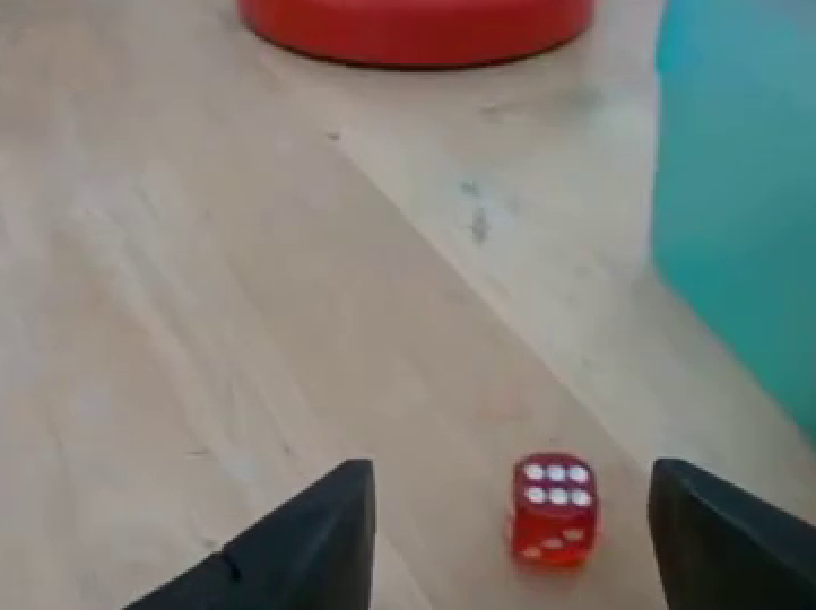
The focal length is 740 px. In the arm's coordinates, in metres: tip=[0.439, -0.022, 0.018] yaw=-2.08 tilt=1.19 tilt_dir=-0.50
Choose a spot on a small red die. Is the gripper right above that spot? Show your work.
Small red die: at (554, 482)
Spot straight below the gripper: (516, 549)
Gap right in the image ≈ 0.007 m
Gap up in the image ≈ 0.007 m
Image right, in the arm's axes = (cos(yaw), sin(yaw)) = (cos(-2.08), sin(-2.08)) = (-0.487, -0.873)
Image up, in the arm's axes = (-sin(yaw), cos(yaw)) = (0.873, -0.487)
Move = gap right * image right + gap up * image up = 0.007 * (-0.487, -0.873) + 0.007 * (0.873, -0.487) = (0.003, -0.010) m
Target = tip + move = (0.439, -0.022) + (0.003, -0.010) = (0.442, -0.032) m
Length of the move = sqrt(0.003^2 + (-0.010)^2) = 0.010 m
Lined up (within 0.02 m)? 0.010 < 0.02, so yes
